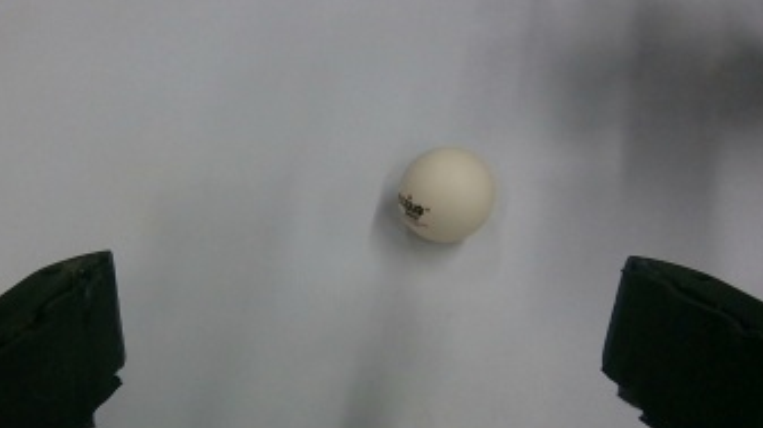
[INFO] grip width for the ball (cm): 3.8
